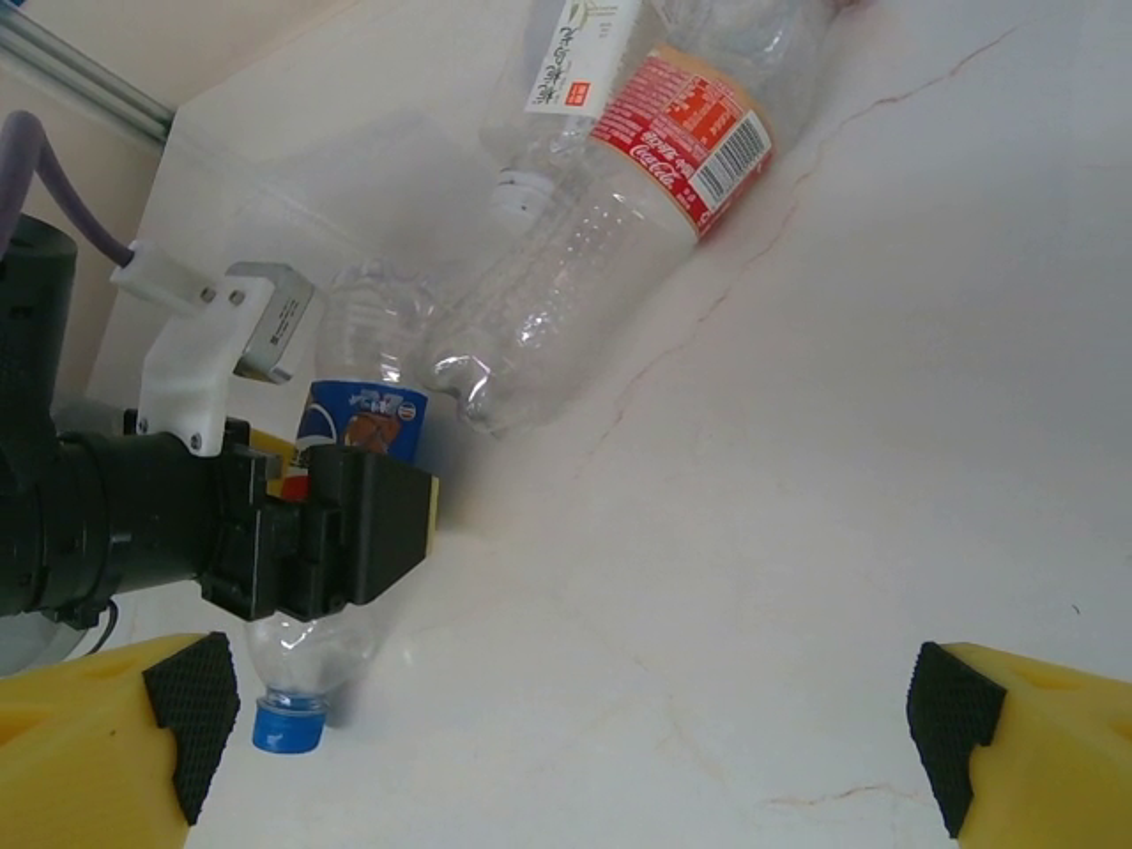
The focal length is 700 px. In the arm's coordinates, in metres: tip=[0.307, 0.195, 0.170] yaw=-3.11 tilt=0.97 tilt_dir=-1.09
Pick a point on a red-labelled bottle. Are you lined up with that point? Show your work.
Red-labelled bottle: pixel (619, 232)
Spot straight below the gripper: (837, 684)
Gap right in the picture ≈ -0.047 m
Gap up in the picture ≈ 0.158 m
Picture right, in the arm's axes = (cos(yaw), sin(yaw)) = (cos(-3.11), sin(-3.11)) = (-1.000, -0.032)
Picture up, in the arm's axes = (-sin(yaw), cos(yaw)) = (0.032, -1.000)
Move = gap right × picture right + gap up × picture up = -0.047 × (-1.000, -0.032) + 0.158 × (0.032, -1.000) = (0.052, -0.156) m
Goal = tip + move = (0.307, 0.195) + (0.052, -0.156) = (0.359, 0.039) m
Distance to move = √(0.052² + (-0.156)²) = 0.164 m
Lined up (within 0.02 m)? 0.164 ≥ 0.02, so no
